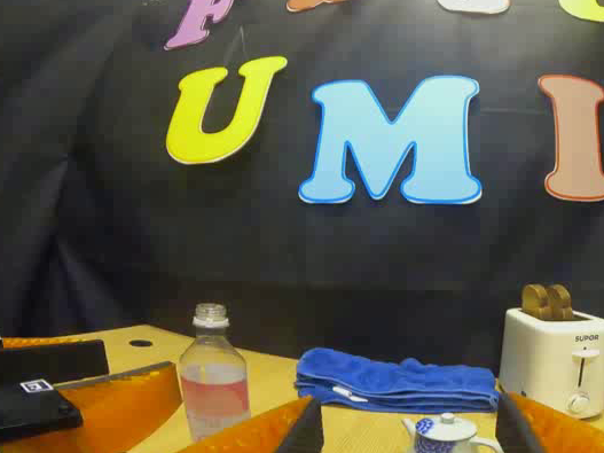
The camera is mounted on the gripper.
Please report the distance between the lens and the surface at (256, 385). 55 cm
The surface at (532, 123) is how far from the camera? 60 cm
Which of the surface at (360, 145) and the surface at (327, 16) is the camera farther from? The surface at (327, 16)
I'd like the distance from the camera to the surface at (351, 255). 68 cm
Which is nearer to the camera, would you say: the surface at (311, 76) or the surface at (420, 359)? The surface at (420, 359)
